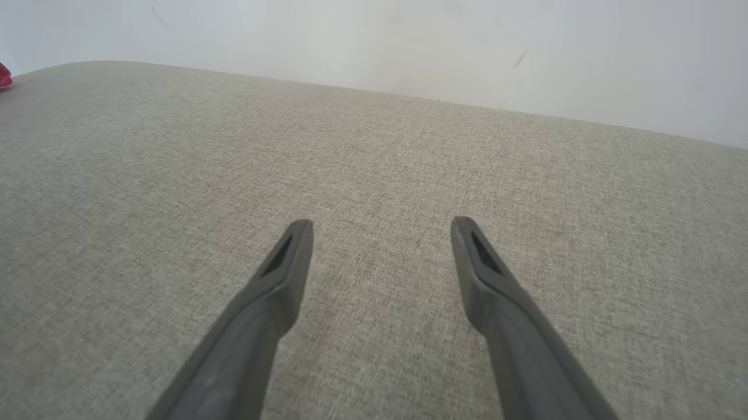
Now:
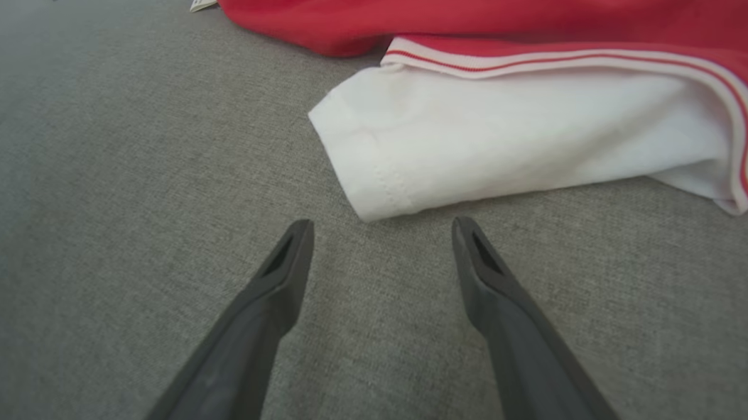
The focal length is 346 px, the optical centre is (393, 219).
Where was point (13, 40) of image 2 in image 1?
out of view
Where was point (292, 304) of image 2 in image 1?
on the gripper
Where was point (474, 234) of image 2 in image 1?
on the gripper
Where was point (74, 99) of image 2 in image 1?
out of view
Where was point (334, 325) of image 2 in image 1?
moved
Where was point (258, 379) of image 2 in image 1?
on the gripper
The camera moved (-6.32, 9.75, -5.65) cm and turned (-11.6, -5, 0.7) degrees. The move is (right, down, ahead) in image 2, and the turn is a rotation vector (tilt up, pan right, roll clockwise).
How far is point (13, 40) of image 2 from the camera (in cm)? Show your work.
In image 1: out of view, so can't triangulate
Depth ≈ 28.5 cm
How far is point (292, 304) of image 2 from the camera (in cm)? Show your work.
In image 1: it moves with the camera, so can't triangulate
Depth ≈ 8.9 cm
